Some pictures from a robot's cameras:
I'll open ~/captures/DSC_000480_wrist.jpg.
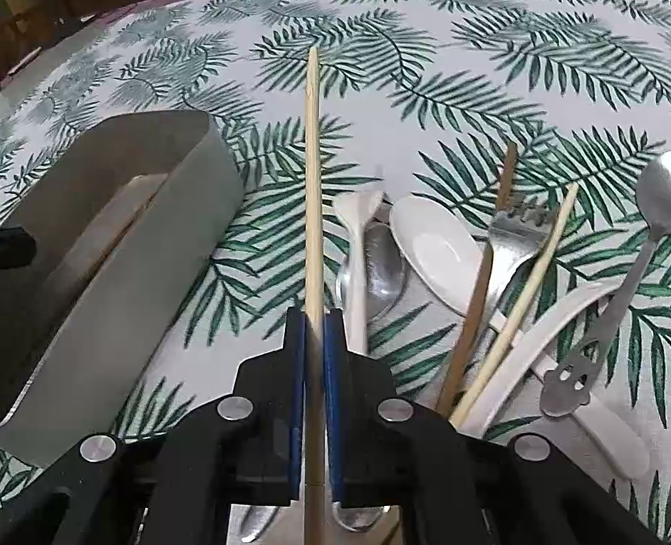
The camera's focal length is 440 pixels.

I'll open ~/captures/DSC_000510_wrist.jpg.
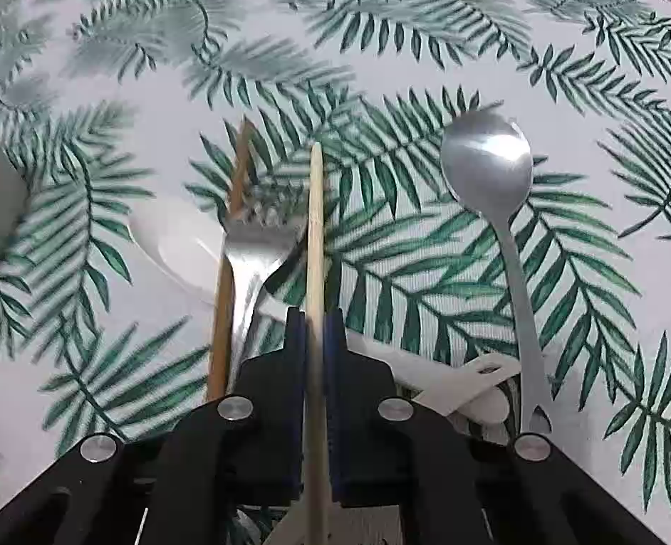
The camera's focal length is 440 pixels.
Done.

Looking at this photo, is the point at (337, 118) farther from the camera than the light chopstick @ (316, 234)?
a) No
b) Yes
b) Yes
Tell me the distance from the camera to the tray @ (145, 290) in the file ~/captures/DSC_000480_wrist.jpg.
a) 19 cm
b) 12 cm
a) 19 cm
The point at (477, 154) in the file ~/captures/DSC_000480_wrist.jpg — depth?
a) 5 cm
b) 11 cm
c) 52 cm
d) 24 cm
d) 24 cm
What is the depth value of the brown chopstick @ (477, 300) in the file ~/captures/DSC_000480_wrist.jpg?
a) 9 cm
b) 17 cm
b) 17 cm
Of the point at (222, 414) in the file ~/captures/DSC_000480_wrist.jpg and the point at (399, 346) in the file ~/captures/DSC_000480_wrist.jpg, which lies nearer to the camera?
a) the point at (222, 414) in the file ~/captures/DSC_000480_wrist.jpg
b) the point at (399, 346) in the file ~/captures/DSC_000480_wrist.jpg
a) the point at (222, 414) in the file ~/captures/DSC_000480_wrist.jpg
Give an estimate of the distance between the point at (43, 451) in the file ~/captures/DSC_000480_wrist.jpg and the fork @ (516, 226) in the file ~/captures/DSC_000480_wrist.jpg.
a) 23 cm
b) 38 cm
a) 23 cm
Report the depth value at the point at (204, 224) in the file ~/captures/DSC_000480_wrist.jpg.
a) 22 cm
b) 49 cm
a) 22 cm
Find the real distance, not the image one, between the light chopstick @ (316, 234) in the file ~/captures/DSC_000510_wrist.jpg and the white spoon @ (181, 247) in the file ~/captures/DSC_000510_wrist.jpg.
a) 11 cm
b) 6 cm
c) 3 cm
b) 6 cm
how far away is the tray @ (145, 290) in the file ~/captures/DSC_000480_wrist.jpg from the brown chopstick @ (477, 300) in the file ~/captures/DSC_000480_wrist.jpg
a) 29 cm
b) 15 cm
b) 15 cm
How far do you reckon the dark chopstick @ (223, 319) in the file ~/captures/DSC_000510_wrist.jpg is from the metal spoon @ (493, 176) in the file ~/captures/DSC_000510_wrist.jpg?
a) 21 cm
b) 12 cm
b) 12 cm
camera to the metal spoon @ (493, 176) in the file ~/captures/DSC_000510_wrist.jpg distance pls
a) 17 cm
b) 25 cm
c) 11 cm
a) 17 cm
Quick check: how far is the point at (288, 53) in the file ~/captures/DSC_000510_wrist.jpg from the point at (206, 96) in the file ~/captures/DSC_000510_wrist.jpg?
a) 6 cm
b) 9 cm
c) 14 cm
a) 6 cm
